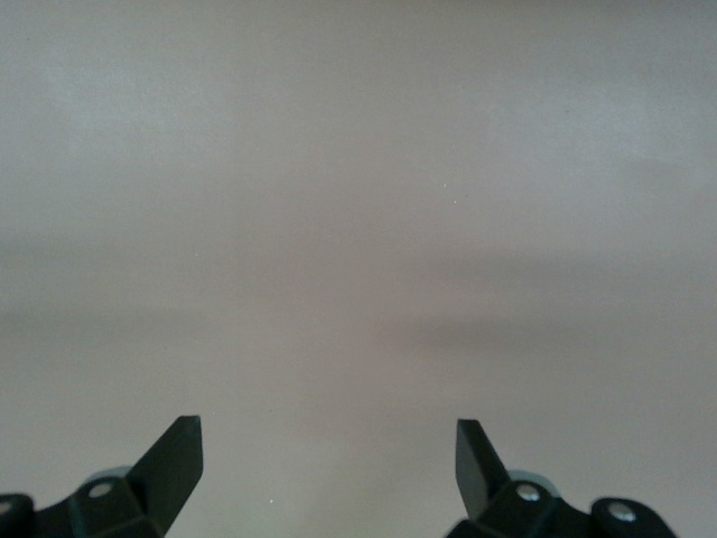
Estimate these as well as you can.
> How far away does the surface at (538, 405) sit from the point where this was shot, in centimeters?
58.7cm
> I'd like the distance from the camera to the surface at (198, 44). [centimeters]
46.7cm
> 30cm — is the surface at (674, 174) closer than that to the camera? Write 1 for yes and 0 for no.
0
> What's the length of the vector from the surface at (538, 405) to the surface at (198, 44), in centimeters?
61.1cm
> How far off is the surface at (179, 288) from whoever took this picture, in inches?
20.8in
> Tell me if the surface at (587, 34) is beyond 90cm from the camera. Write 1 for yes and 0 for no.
0
